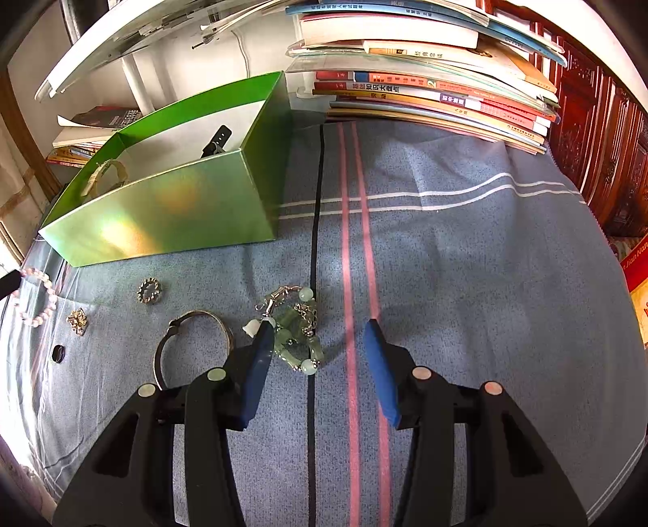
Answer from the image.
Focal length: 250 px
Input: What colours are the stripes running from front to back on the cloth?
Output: Black and pinkish red
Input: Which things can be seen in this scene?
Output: There is a green box, stacks of books and papers, several bracelets, small pieces of jewellery, a cloth and two black gripper fingers.
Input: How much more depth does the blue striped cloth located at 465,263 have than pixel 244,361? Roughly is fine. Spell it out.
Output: Six centimetres.
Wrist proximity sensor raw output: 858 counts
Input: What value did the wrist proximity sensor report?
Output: 858 counts
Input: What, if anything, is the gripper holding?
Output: The gripper isn't holding anything; its fingers are open and apart.
